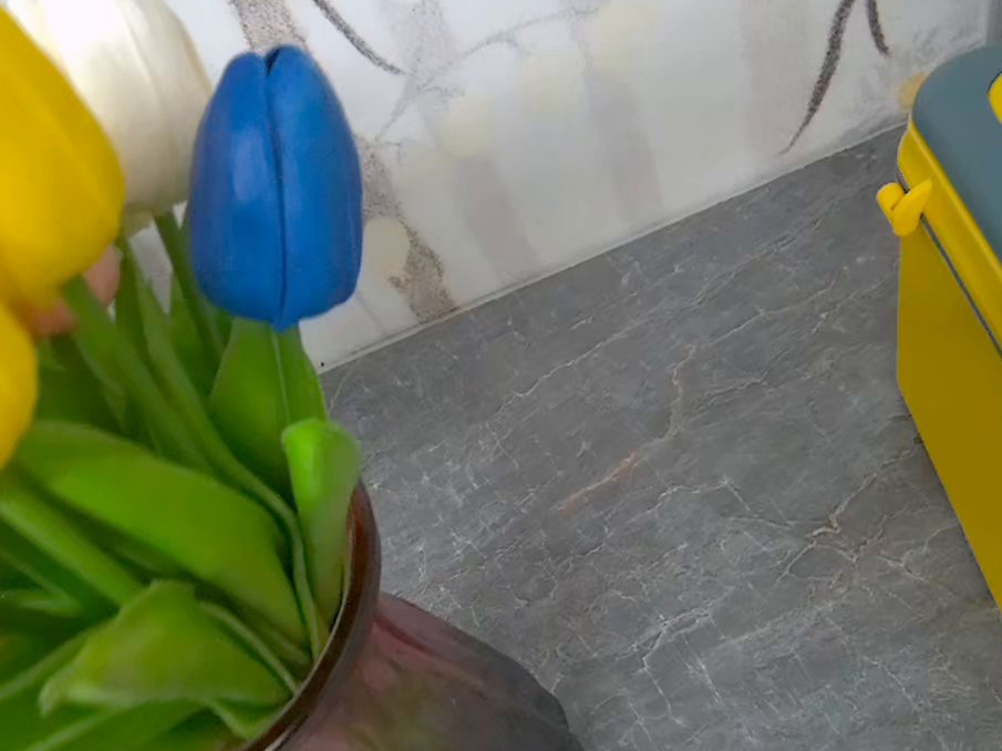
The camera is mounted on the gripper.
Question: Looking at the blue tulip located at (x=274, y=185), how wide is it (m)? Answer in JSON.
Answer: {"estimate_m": 0.029}

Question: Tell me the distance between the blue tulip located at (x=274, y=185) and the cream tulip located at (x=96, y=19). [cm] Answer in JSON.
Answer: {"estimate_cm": 5.6}

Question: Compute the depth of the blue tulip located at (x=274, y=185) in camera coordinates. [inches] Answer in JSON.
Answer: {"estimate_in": 4.9}

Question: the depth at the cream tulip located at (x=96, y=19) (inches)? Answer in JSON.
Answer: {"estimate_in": 5.6}

